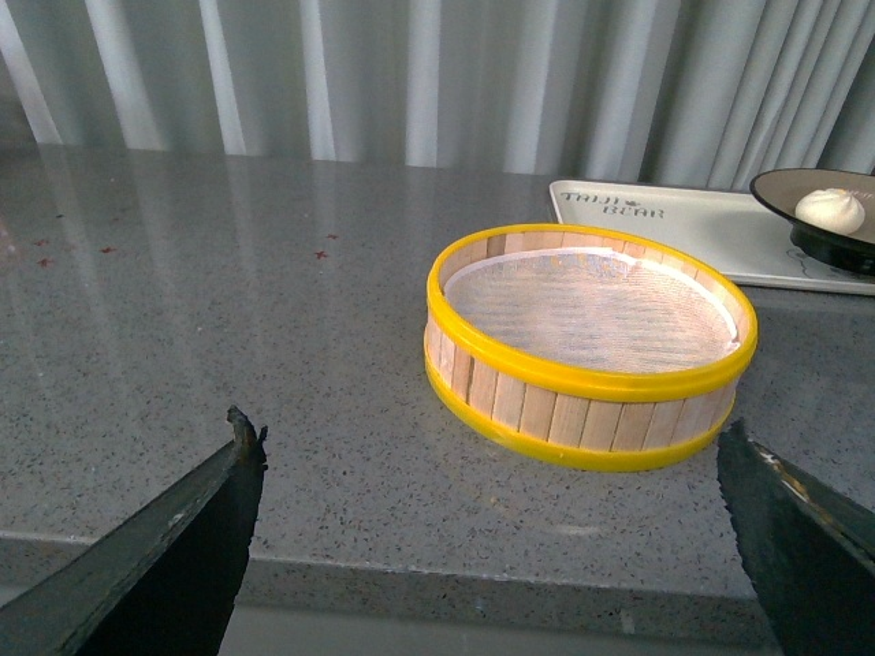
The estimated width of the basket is 18.3 centimetres.
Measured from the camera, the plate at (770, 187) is 60.6 centimetres away.
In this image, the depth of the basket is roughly 29.4 centimetres.
